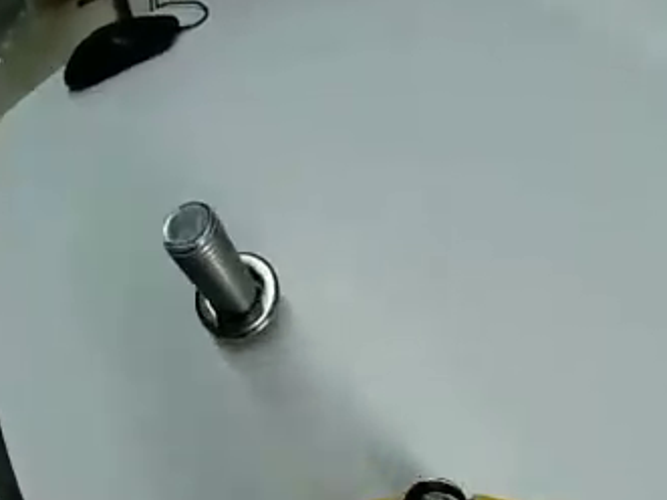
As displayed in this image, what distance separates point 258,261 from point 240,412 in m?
0.062

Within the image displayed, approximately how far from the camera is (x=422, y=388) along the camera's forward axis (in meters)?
0.157

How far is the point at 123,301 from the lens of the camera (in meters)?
0.193

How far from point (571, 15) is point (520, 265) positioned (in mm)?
291

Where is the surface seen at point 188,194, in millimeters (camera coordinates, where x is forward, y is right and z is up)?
(222, -80, 32)

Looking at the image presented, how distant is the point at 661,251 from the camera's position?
6.90 inches

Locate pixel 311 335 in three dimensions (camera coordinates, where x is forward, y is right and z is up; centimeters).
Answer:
(17.3, -0.9, -3.5)

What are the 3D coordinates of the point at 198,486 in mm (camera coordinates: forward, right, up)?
(146, -59, -90)

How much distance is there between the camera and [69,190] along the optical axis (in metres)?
0.243

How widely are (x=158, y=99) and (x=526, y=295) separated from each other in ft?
0.883

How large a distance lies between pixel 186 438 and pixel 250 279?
71 millimetres

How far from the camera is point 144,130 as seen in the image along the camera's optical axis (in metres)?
0.260

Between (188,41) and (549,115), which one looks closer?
(549,115)

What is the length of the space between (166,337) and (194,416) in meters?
0.039

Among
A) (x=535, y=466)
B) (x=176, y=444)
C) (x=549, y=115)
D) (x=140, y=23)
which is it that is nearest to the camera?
(x=535, y=466)

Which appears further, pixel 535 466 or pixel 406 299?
pixel 406 299

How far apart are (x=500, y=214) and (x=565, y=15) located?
0.859 feet

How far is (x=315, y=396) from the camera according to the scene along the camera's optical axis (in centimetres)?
16.0

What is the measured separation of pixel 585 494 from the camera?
0.124 metres

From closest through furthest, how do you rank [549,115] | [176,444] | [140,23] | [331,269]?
1. [176,444]
2. [331,269]
3. [549,115]
4. [140,23]

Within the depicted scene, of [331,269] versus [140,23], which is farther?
[140,23]

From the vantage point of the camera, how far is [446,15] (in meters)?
0.301

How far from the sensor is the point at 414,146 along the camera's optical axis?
0.728 ft
